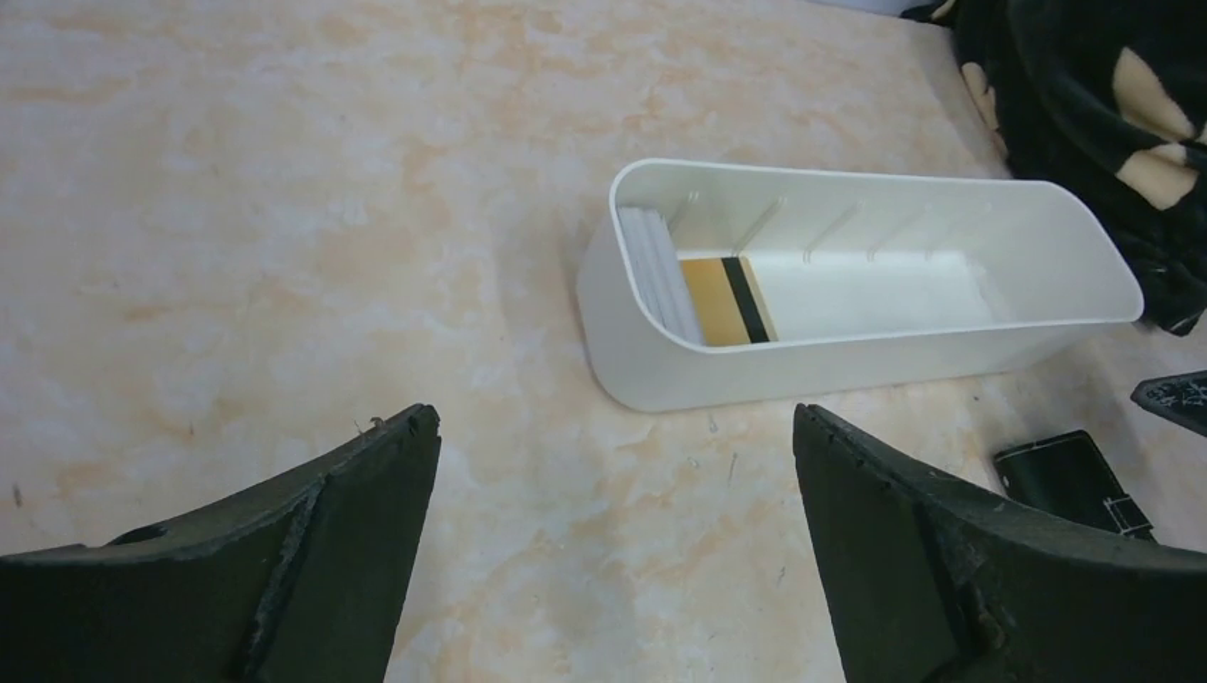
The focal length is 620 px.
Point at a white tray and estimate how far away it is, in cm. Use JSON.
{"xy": [937, 278], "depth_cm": 43.6}
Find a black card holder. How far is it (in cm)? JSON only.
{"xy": [1053, 470], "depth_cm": 36.4}
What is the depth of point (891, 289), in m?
0.416
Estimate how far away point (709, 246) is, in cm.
36.6
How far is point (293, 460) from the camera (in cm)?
25.6
